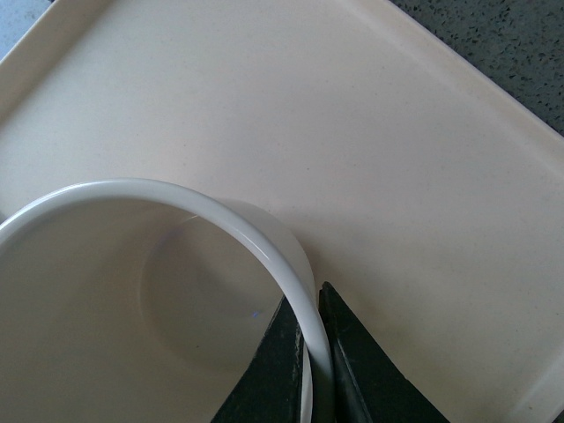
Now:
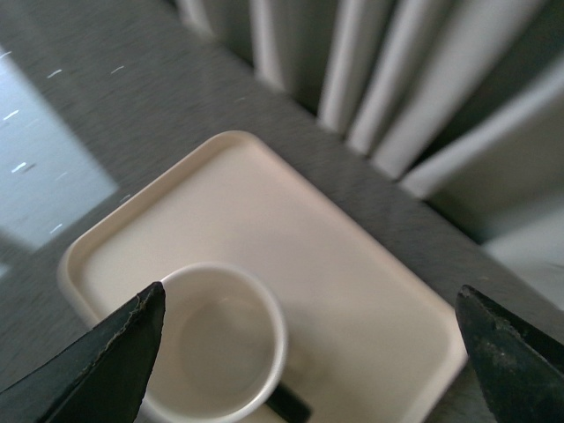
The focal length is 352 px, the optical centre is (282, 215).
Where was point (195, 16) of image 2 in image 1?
out of view
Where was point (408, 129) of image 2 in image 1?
out of view
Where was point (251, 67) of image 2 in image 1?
out of view
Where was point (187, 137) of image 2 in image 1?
out of view
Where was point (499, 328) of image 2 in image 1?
on the gripper
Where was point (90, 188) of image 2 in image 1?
out of view
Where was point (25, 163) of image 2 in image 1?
out of view
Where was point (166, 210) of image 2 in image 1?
[128, 32]
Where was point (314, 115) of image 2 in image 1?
out of view
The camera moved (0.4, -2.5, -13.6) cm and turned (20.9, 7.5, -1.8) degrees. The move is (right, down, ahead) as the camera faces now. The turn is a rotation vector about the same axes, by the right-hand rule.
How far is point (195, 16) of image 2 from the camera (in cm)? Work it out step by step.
In image 1: out of view, so can't triangulate
Depth ≈ 41.0 cm
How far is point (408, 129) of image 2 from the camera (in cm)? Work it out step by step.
In image 1: out of view, so can't triangulate
Depth ≈ 28.4 cm
